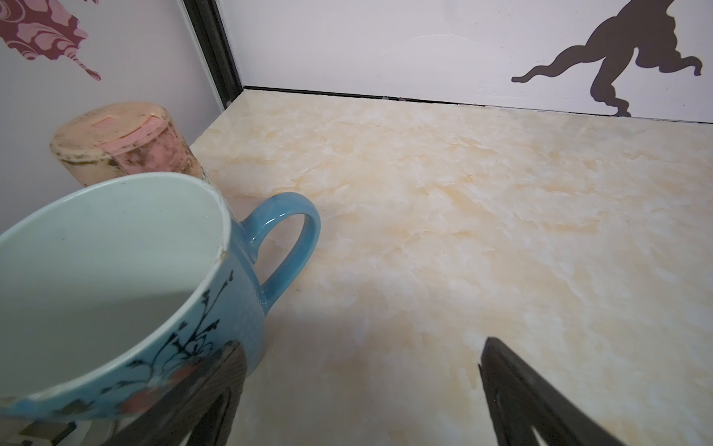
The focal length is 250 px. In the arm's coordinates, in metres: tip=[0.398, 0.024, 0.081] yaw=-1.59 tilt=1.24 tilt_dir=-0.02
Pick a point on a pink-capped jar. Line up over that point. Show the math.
Pink-capped jar: at (123, 143)
Spot straight below the gripper: (358, 395)
Gap right in the image ≈ -0.105 m
Gap up in the image ≈ 0.067 m
Image right, in the arm's axes = (cos(yaw), sin(yaw)) = (cos(-1.59), sin(-1.59)) = (-0.019, -1.000)
Image up, in the arm's axes = (-sin(yaw), cos(yaw)) = (1.000, -0.019)
Move = gap right * image right + gap up * image up = -0.105 * (-0.019, -1.000) + 0.067 * (1.000, -0.019) = (0.069, 0.104) m
Goal = tip + move = (0.398, 0.024) + (0.069, 0.104) = (0.467, 0.128) m
Distance to move = sqrt(0.069^2 + 0.104^2) = 0.125 m
Lined up before the move (within 0.02 m)? 0.125 >= 0.02, so no
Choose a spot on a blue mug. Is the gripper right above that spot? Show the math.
Blue mug: at (116, 270)
Spot straight below the gripper: (358, 395)
Gap right in the image ≈ -0.112 m
Gap up in the image ≈ 0.032 m
Image right, in the arm's axes = (cos(yaw), sin(yaw)) = (cos(-1.59), sin(-1.59)) = (-0.019, -1.000)
Image up, in the arm's axes = (-sin(yaw), cos(yaw)) = (1.000, -0.019)
Move = gap right * image right + gap up * image up = -0.112 * (-0.019, -1.000) + 0.032 * (1.000, -0.019) = (0.034, 0.111) m
Goal = tip + move = (0.398, 0.024) + (0.034, 0.111) = (0.432, 0.135) m
Distance to move = sqrt(0.034^2 + 0.111^2) = 0.116 m
Lined up (within 0.02 m)? 0.116 >= 0.02, so no
